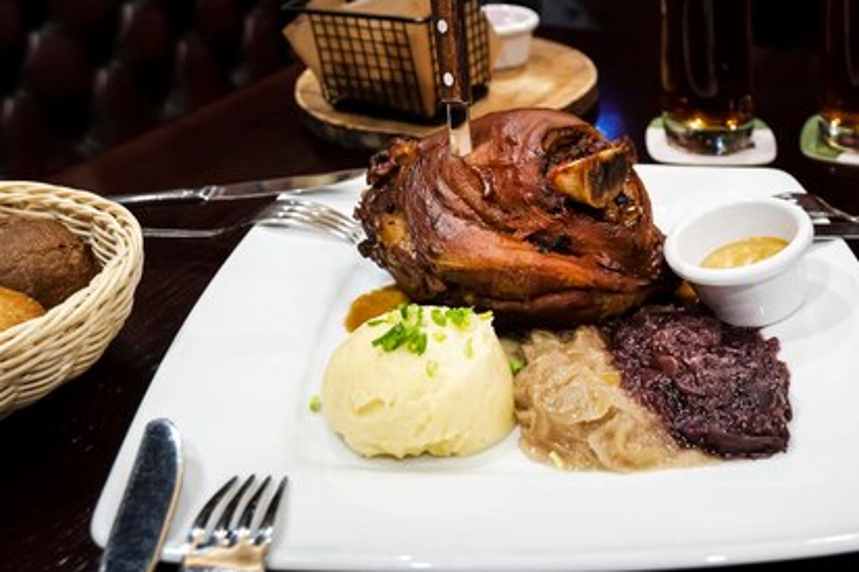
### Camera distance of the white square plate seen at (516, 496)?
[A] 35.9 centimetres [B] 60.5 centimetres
B

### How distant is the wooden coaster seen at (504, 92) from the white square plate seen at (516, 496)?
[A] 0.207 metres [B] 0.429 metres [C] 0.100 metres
B

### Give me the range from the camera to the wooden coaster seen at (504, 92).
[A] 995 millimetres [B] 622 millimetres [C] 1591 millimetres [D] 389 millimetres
A

